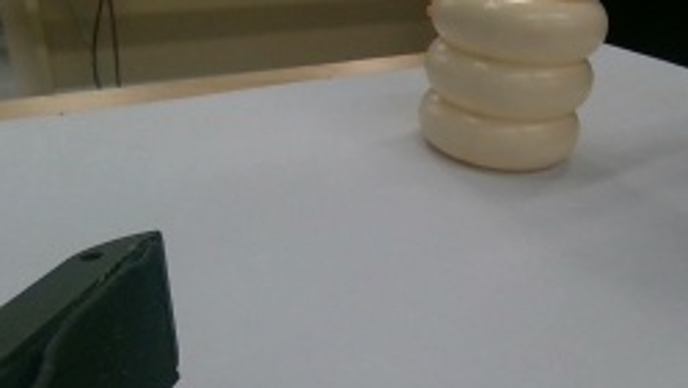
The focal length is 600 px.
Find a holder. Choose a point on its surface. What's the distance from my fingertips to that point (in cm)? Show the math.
Where the fingertips would meet: at (459, 276), depth: about 11.2 cm
Holder: at (513, 72), depth: about 32.7 cm
Forward = object depth - fingertip depth = 32.7 - 11.2 = 21.5 cm
Right of the fingertips: about 5.0 cm
Down from the fingertips: about -9.9 cm
Total distance = sqrt(forward^2 + right^2 + down^2) = sqrt(21.5^2 + 5.0^2 + (-9.9)^2) = 24.2 cm
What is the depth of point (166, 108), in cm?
39.8
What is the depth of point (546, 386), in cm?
20.4
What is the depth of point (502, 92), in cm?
33.0
